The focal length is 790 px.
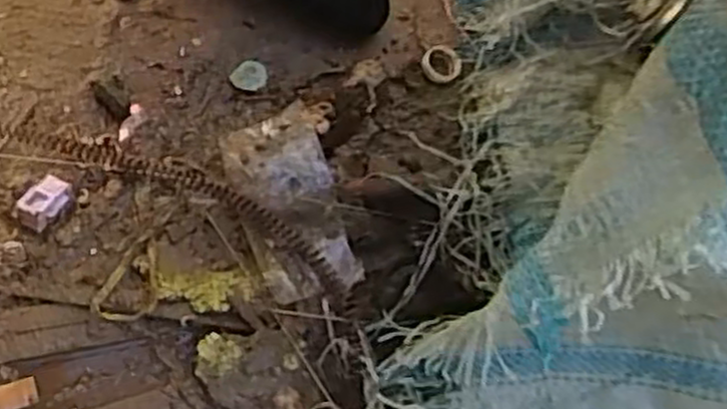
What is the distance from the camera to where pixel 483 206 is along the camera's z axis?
0.65 meters

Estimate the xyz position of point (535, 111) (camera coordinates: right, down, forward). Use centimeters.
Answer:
(13.6, -7.7, 74.3)

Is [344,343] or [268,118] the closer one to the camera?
[344,343]

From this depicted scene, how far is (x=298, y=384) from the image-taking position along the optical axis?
56.7 centimetres

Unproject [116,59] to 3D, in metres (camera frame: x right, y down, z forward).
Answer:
(-0.210, -0.125, 0.653)

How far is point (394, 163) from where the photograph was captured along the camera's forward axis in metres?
0.69

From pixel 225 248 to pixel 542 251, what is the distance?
0.773 feet

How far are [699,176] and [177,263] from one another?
1.074ft

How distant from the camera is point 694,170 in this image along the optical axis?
429 millimetres

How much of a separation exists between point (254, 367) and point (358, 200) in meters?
0.17

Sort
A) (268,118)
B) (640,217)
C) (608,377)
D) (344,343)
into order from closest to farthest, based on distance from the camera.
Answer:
1. (640,217)
2. (608,377)
3. (344,343)
4. (268,118)

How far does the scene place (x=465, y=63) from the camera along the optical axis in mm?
757

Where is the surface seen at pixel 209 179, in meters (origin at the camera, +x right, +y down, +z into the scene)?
(-0.122, -0.020, 0.615)

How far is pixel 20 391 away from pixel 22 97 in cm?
25.1

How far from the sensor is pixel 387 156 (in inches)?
27.45

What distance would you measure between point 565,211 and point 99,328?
309mm

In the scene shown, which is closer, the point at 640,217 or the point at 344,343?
the point at 640,217

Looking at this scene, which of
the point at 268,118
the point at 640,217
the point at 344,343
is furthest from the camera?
the point at 268,118

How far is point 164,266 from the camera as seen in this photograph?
1.858ft

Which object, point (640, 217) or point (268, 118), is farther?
point (268, 118)

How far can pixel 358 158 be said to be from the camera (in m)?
0.69

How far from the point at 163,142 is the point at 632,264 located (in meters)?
0.36

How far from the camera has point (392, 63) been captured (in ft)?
2.45
